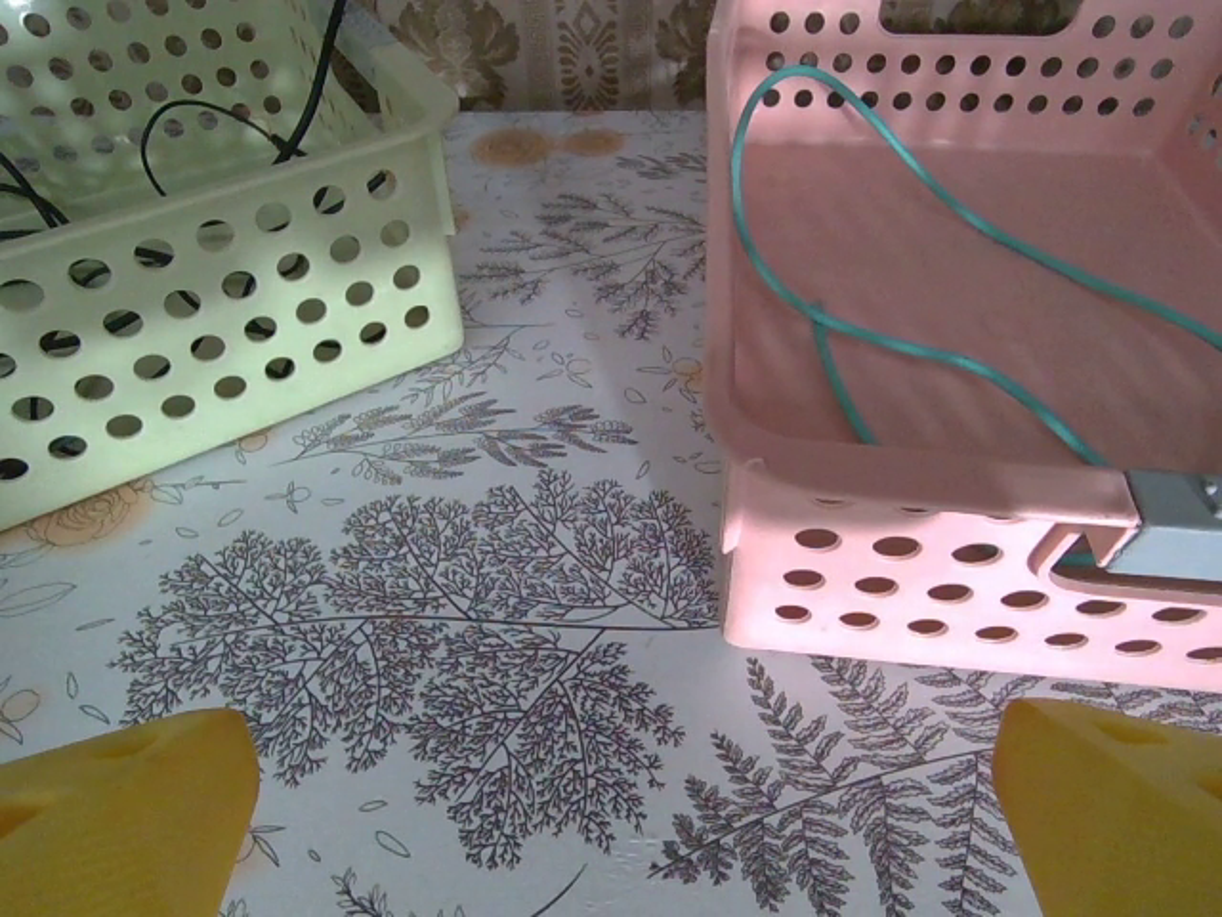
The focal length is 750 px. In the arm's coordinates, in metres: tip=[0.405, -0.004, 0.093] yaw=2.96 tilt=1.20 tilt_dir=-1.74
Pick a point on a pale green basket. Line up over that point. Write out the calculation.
Pale green basket: at (302, 291)
Going straight down, the gripper lands at: (634, 900)
Gap right in the picture ≈ -0.089 m
Gap up in the picture ≈ 0.141 m
Picture right, in the arm's axes = (cos(yaw), sin(yaw)) = (cos(2.96), sin(2.96)) = (-0.984, 0.181)
Picture up, in the arm's axes = (-sin(yaw), cos(yaw)) = (-0.181, -0.984)
Move = gap right · picture right + gap up · picture up = -0.089 · (-0.984, 0.181) + 0.141 · (-0.181, -0.984) = (0.062, -0.155) m
Target = tip + move = (0.405, -0.004) + (0.062, -0.155) = (0.467, -0.159) m
Length of the move = √(0.062² + (-0.155)²) = 0.167 m
Lined up to begin with (within 0.02 m)? 0.167 ≥ 0.02, so no
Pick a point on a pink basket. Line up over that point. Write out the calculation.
Pink basket: at (1075, 134)
Going straight down, the gripper lands at: (634, 900)
Gap right in the picture ≈ 0.206 m
Gap up in the picture ≈ 0.293 m
Picture right, in the arm's axes = (cos(yaw), sin(yaw)) = (cos(2.96), sin(2.96)) = (-0.984, 0.181)
Picture up, in the arm's axes = (-sin(yaw), cos(yaw)) = (-0.181, -0.984)
Move = gap right · picture right + gap up · picture up = 0.206 · (-0.984, 0.181) + 0.293 · (-0.181, -0.984) = (-0.256, -0.251) m
Target = tip + move = (0.405, -0.004) + (-0.256, -0.251) = (0.149, -0.255) m
Length of the move = √((-0.256)² + (-0.251)²) = 0.359 m
Lined up to begin with (within 0.02 m)? 0.359 ≥ 0.02, so no
